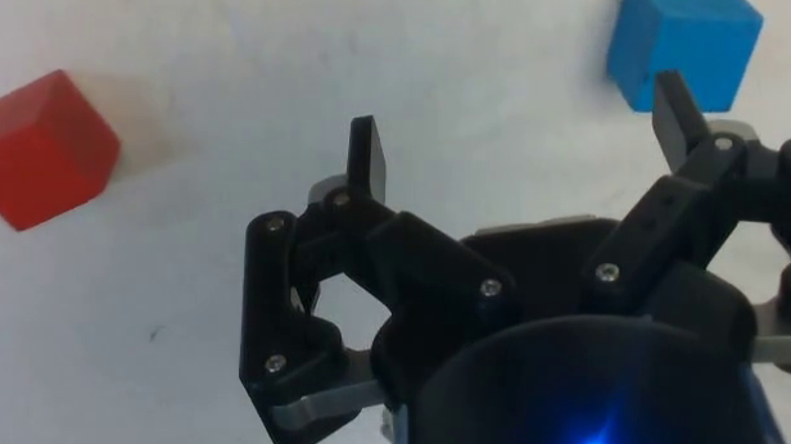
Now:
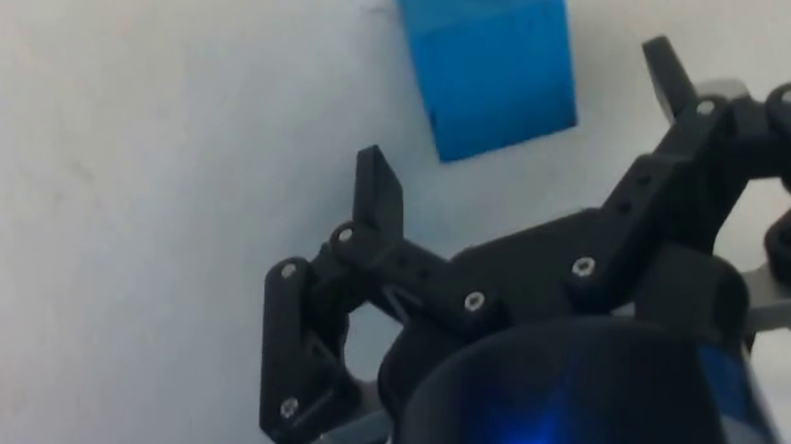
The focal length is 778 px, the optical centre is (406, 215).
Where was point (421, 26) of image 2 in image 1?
[668, 13]
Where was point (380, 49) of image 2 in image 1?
[596, 21]
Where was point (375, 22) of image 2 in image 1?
[603, 0]
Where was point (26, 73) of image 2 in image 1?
out of view
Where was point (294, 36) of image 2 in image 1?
out of view
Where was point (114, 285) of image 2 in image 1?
[320, 138]
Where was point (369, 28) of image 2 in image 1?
[596, 4]
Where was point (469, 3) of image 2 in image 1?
[697, 8]
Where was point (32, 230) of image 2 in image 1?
[288, 76]
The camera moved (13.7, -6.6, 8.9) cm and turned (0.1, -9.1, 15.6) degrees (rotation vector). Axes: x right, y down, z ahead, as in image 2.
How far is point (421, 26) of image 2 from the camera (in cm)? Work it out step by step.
In image 1: (668, 13)
Lens distortion: small
With the camera's turn undone = (668, 13) rotated by (-0.1, 9.1, -15.6) degrees = (743, -83)
Parallax in x = 743 − 421 = 322 px
Pixels from centre = 743 − 406 = 337 px
Depth = (focal length × move right − pixels from centre × move ahead) ÷ parallax = (778 × 13.7 − 337 × 8.9) ÷ 322 = (10658.6 − 2999.3) ÷ 322 = 7659.3 ÷ 322 = 23.8 cm
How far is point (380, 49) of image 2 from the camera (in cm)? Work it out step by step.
In image 1: (596, 21)
Lens distortion: small
With the camera's turn undone = (596, 21) rotated by (-0.1, 9.1, -15.6) degrees = (668, -50)
Parallax in x = 668 − 380 = 288 px
Pixels from centre = 668 − 406 = 262 px
Depth = (focal length × move right − pixels from centre × move ahead) ÷ parallax = (778 × 13.7 − 262 × 8.9) ÷ 288 = (10658.6 − 2331.8) ÷ 288 = 8326.8 ÷ 288 = 28.9 cm
